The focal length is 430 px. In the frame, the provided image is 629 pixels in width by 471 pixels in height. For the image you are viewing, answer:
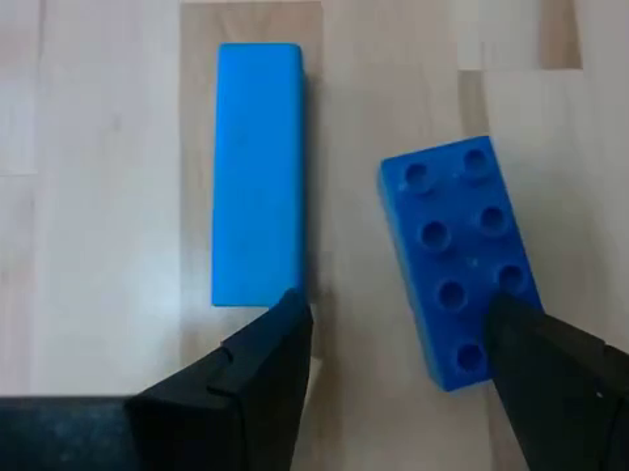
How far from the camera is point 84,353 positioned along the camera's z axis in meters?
0.130

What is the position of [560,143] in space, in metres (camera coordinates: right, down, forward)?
(0.082, -0.031, 0.134)

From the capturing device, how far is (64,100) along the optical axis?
0.460 feet

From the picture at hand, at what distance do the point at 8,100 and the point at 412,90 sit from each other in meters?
0.127

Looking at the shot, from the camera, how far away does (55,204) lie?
0.136 m

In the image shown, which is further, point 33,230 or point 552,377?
point 33,230

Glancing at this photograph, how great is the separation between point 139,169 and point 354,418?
10.0cm

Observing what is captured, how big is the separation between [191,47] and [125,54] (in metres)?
0.021

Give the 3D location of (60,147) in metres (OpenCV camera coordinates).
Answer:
(-0.078, -0.027, 0.138)

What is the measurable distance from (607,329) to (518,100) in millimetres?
80

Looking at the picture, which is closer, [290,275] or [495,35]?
[290,275]

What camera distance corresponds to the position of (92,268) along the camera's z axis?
0.436ft

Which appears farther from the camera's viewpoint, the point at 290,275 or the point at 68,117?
the point at 68,117

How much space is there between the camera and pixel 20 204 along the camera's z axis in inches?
5.36

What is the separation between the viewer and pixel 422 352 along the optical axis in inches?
4.97

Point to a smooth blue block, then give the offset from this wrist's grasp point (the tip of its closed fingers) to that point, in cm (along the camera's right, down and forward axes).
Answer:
[258,170], offset (-3.6, -3.8, 1.2)

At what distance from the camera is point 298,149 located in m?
0.120

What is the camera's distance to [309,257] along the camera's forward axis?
13.1 centimetres
